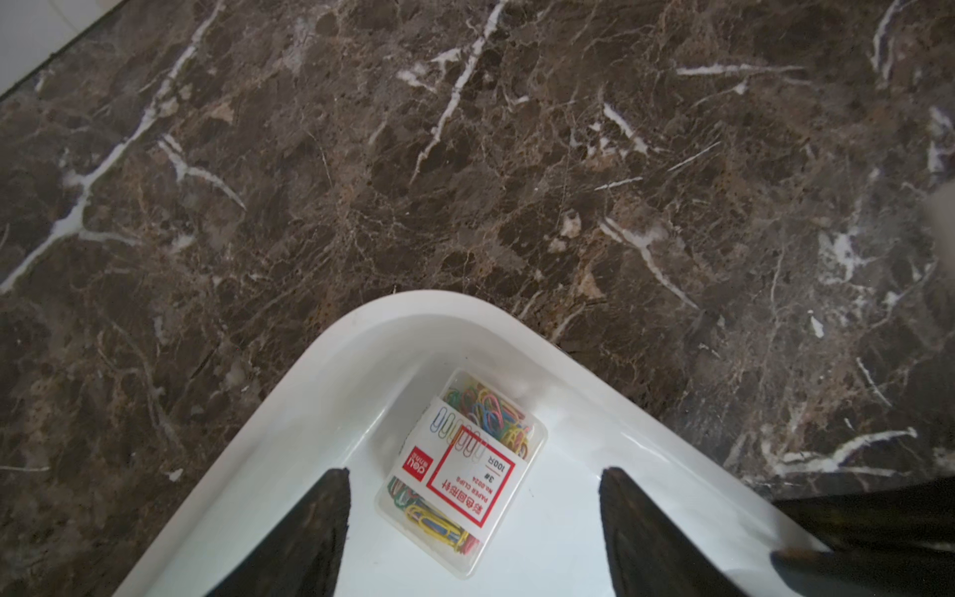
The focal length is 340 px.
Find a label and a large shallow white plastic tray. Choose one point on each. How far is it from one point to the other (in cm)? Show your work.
Label: pixel (455, 465), depth ≈ 14.7 cm
Large shallow white plastic tray: pixel (263, 473), depth ≈ 12.3 cm
Offset in the image plane ≈ 7.0 cm
Depth offset = 14.7 - 12.3 = 2.4 cm
Total distance = √(offset in the image plane² + depth offset²) = √(7.0² + 2.4²) = 7.4 cm
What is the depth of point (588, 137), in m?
0.207
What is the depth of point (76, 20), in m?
0.219
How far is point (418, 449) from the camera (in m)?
0.148
